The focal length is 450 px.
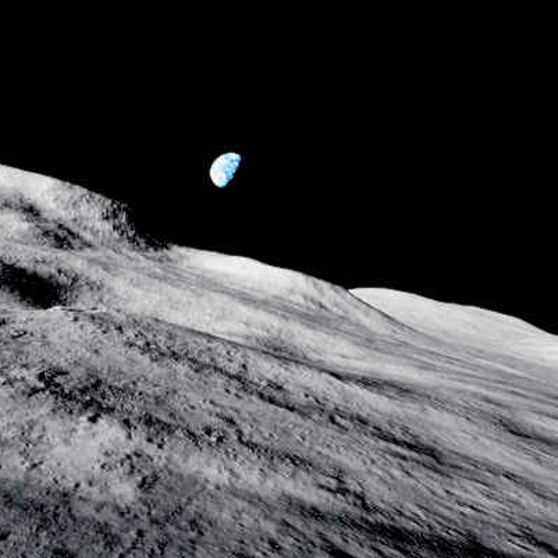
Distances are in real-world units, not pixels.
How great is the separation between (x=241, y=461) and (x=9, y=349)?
66.8 feet

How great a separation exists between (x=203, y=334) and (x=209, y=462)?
4388 centimetres

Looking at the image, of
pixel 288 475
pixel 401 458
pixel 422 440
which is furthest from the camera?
pixel 422 440

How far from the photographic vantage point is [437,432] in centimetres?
3687

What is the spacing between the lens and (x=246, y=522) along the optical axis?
14.0m

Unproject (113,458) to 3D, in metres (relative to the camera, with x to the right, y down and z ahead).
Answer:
(-5.87, 6.41, 17.39)

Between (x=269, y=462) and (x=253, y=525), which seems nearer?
(x=253, y=525)

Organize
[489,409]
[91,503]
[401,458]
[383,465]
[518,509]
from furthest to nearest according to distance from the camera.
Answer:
[489,409] > [401,458] > [383,465] > [518,509] > [91,503]

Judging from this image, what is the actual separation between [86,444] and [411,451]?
19.2m

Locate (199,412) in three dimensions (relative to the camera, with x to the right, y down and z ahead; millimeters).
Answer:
(-4335, 7472, 26591)

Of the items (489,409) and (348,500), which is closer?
(348,500)

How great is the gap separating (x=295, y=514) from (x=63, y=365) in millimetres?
21371

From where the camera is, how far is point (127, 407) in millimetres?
24310

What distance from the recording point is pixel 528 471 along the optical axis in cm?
3014

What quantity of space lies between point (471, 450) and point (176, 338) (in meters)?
32.1

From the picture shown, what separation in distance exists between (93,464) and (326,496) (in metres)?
8.46

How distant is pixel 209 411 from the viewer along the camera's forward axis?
2739 cm

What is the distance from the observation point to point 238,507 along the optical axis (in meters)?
15.0

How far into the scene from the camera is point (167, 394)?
29451 mm

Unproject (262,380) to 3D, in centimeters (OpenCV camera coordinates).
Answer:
(-126, 892, 4102)

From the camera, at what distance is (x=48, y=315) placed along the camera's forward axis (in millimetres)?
47385

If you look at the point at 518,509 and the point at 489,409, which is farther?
the point at 489,409

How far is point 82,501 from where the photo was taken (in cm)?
1368
